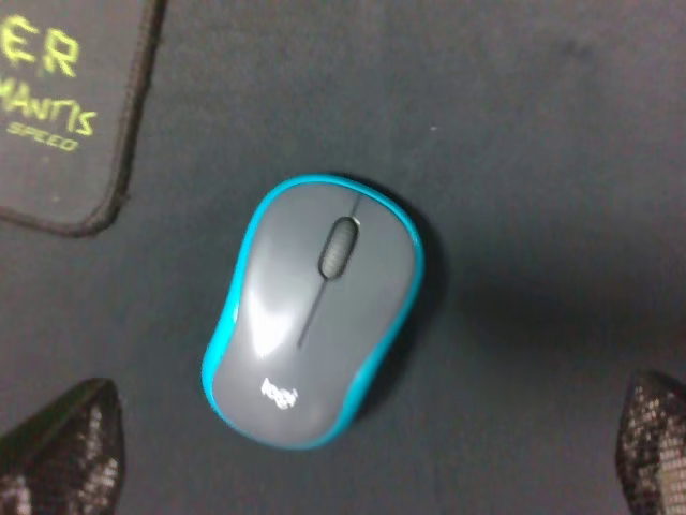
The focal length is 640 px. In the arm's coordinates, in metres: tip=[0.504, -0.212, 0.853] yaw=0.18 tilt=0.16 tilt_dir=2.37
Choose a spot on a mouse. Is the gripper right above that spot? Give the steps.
Mouse: at (329, 268)
Spot straight below the gripper: (380, 285)
Gap right in the image ≈ -0.015 m
Gap up in the image ≈ 0.006 m
Image right, in the arm's axes = (cos(yaw), sin(yaw)) = (cos(0.18), sin(0.18)) = (0.984, 0.179)
Image up, in the arm's axes = (-sin(yaw), cos(yaw)) = (-0.179, 0.984)
Move = gap right × image right + gap up × image up = -0.015 × (0.984, 0.179) + 0.006 × (-0.179, 0.984) = (-0.016, 0.003) m
Target = tip + move = (0.504, -0.212) + (-0.016, 0.003) = (0.488, -0.209) m
Distance to move = √((-0.016)² + 0.003²) = 0.016 m
Lined up (within 0.02 m)? 0.016 < 0.02, so yes
